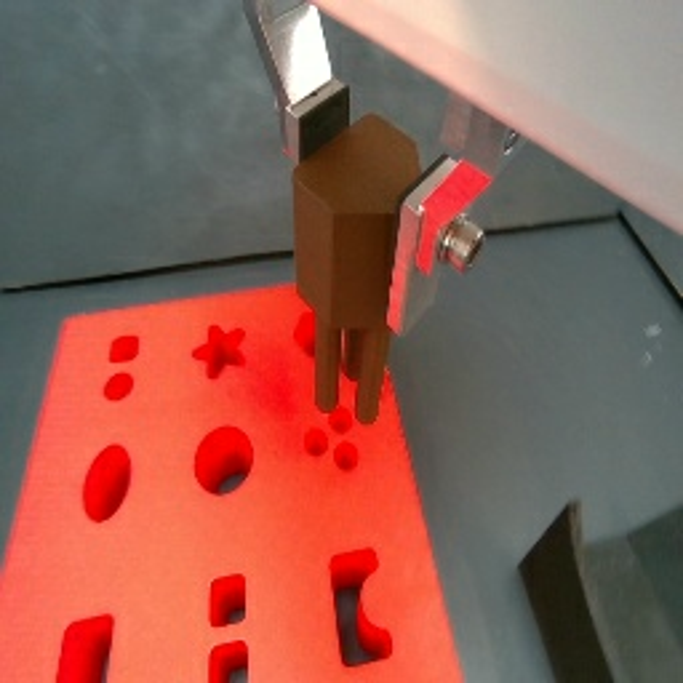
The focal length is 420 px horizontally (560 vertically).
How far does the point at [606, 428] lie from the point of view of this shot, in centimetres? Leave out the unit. 32.6
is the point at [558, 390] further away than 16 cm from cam yes
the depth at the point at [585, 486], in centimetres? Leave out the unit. 30.2
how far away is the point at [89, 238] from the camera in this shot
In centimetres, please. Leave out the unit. 38.4
